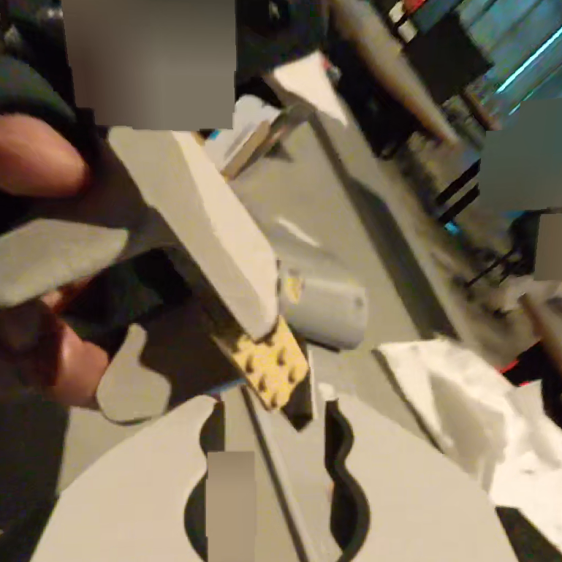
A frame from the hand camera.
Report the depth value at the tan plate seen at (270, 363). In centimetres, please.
13.6 cm

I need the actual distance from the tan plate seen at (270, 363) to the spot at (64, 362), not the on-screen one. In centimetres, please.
7.2 cm

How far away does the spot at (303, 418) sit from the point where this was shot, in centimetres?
14.5 cm

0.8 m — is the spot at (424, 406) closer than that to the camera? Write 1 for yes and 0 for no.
1

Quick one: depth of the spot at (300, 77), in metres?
0.573 m

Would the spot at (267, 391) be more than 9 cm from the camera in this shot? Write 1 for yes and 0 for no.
1

